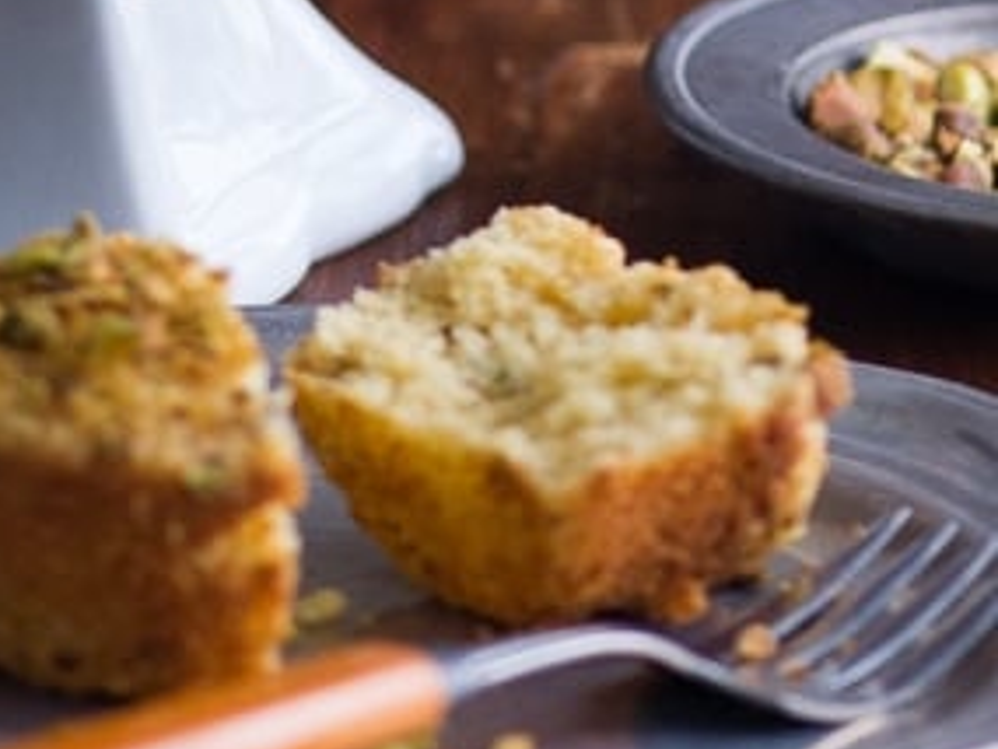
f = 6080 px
Prompt: Is the pistachio mini tea cake at pixel <569, 421> small enough across to fit a 1.1in opening? Return a boolean.
Response: False

Prompt: Tell me which of the cake stand pedestal base at pixel <15, 134> and the pistachio mini tea cake at pixel <569, 421> sits nearer to the lens.
Response: Checking the cake stand pedestal base at pixel <15, 134> against the pistachio mini tea cake at pixel <569, 421>, the one with less depth is the pistachio mini tea cake.

